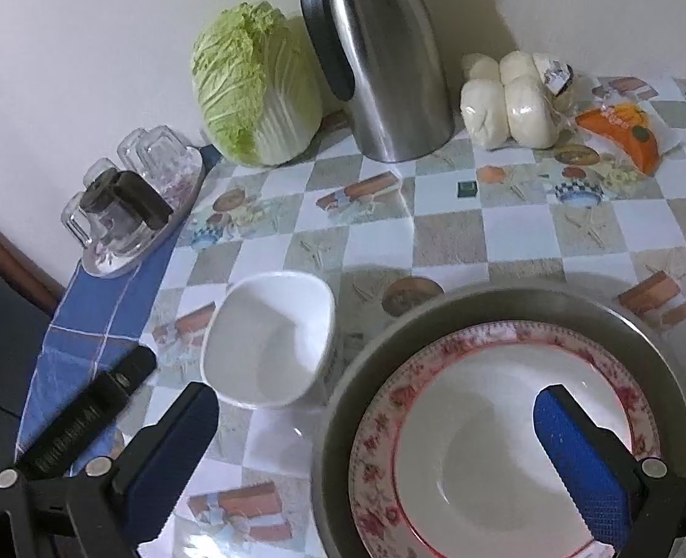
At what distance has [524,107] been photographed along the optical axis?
32.6 cm

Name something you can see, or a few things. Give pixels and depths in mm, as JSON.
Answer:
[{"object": "napa cabbage", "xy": [255, 85], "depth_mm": 376}, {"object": "floral-rimmed plate", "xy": [497, 463], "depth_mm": 207}, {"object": "steel thermos jug", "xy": [385, 48], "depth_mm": 327}, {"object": "orange packet", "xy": [624, 128], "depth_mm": 294}, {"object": "metal pan", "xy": [490, 308], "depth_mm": 240}]

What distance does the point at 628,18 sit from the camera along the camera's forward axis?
31.0 cm

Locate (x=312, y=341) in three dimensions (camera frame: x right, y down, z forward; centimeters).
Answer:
(-2.7, 5.4, 33.0)

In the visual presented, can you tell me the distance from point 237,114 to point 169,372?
0.30m

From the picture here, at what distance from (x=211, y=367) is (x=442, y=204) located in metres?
0.26

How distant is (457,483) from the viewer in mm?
209

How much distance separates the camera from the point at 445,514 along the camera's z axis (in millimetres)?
199

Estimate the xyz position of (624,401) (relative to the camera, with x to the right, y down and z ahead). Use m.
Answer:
(0.165, 0.074, 0.172)

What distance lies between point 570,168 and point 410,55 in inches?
8.09

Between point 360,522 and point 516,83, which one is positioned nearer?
point 360,522

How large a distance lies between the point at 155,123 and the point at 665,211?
2.489 ft

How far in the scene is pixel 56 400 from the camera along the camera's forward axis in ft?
1.36

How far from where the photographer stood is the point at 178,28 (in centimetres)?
43.8

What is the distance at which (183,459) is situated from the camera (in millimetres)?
86

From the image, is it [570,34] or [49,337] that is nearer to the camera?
[570,34]

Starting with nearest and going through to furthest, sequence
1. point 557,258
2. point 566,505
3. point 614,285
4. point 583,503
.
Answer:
1. point 583,503
2. point 566,505
3. point 614,285
4. point 557,258

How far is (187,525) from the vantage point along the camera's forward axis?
268 millimetres
